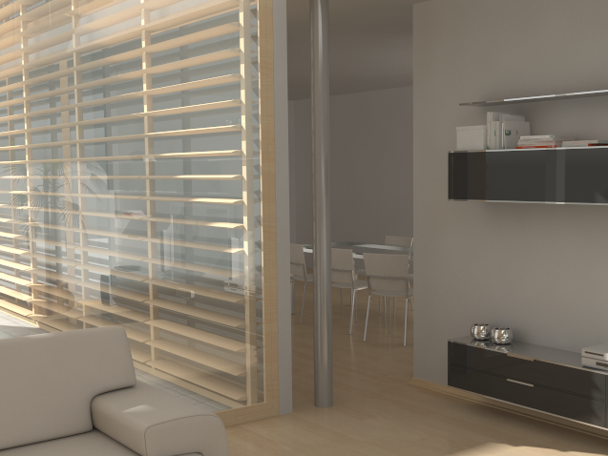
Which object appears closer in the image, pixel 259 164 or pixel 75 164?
pixel 75 164

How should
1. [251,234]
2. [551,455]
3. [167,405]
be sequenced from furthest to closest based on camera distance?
[251,234]
[551,455]
[167,405]

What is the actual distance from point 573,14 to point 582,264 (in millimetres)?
1445

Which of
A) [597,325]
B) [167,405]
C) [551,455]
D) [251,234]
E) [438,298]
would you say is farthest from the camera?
[438,298]

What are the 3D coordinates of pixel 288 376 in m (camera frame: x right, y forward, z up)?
(-0.10, 5.40, -0.95)

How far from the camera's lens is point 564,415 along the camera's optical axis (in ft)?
15.2

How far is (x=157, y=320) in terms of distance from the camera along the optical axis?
191 inches

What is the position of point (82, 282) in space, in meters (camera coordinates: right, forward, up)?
(-1.18, 4.60, -0.29)

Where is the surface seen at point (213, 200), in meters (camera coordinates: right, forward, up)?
(-0.53, 5.03, 0.16)

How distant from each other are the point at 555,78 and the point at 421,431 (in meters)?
2.23

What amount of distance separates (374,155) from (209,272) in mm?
7469

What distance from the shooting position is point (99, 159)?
15.2 feet

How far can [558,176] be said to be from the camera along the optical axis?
4.59 metres

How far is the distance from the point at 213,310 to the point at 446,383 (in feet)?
5.92

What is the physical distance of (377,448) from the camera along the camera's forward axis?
4.66 m

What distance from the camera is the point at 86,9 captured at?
455 centimetres

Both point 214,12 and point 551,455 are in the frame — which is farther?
point 214,12

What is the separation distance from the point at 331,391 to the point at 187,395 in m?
1.02

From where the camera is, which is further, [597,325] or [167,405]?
[597,325]

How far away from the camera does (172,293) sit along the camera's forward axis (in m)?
4.91

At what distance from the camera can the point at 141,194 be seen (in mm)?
4771

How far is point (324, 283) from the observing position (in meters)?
5.46

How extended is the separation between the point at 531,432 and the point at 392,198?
7.24 metres
